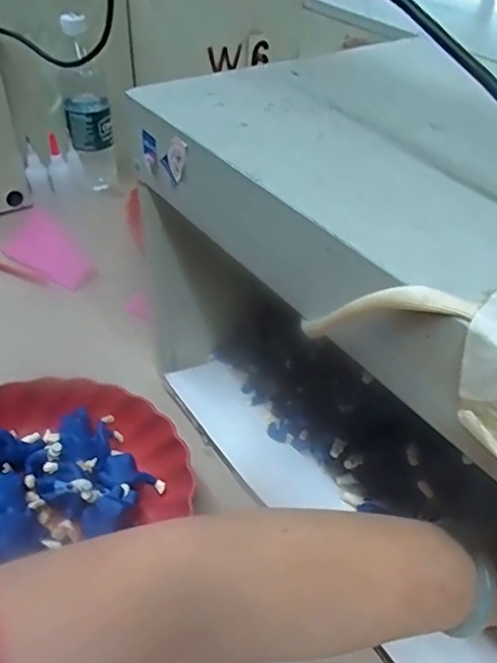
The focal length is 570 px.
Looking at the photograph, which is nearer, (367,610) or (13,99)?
(367,610)

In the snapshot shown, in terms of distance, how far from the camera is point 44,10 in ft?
2.64

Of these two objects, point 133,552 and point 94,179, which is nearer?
point 133,552

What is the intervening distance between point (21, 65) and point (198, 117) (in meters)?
0.49

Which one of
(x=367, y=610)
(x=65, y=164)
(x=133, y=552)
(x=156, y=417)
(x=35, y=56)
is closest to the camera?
(x=133, y=552)

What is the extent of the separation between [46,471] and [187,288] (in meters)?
0.26

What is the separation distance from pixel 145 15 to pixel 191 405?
0.60 meters

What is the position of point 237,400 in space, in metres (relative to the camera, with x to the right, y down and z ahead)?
(-0.010, 0.066, 0.535)

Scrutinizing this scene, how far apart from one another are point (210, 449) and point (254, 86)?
30.0 centimetres

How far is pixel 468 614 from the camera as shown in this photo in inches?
12.07

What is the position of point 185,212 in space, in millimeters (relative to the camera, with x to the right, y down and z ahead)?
(-46, -86, 420)

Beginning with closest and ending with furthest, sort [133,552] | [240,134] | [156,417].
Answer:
[133,552], [240,134], [156,417]

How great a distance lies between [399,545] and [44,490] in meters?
0.28

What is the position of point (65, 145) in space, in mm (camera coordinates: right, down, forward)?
(-259, -261, 823)

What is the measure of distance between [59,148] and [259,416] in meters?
0.52

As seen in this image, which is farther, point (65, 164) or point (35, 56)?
point (65, 164)

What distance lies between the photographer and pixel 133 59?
33.97 inches

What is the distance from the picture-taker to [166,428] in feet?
1.57

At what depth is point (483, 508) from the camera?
39.1cm

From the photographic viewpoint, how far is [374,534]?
29.6 cm

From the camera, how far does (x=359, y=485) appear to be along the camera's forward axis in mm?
461

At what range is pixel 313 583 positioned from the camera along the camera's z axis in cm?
26.4

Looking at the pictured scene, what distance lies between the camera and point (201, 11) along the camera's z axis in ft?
2.81
